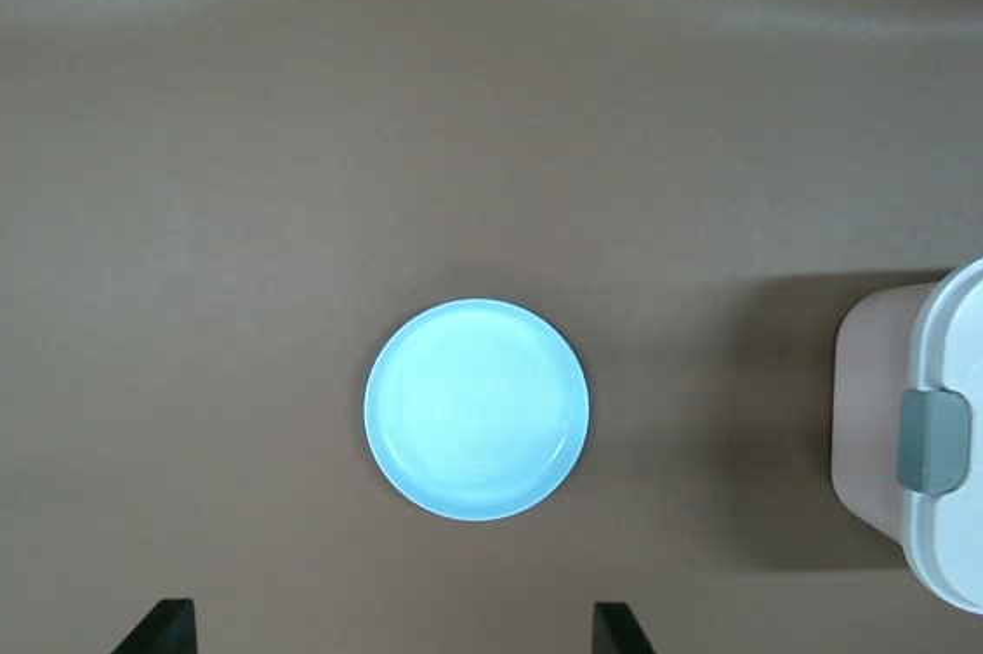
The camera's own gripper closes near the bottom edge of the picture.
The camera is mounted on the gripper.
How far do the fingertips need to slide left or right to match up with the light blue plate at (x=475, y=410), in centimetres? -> Compared with the fingertips, the light blue plate at (x=475, y=410) sits off to the side by 4 centimetres right.
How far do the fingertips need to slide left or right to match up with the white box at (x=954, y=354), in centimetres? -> Compared with the fingertips, the white box at (x=954, y=354) sits off to the side by 33 centimetres right.
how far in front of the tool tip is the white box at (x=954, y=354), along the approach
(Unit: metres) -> The remaining forward travel before the fingers are even with the white box at (x=954, y=354) is 0.25 metres.
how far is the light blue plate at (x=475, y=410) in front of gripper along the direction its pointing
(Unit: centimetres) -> The fingertips would draw level with the light blue plate at (x=475, y=410) after a forward move of 41 centimetres.
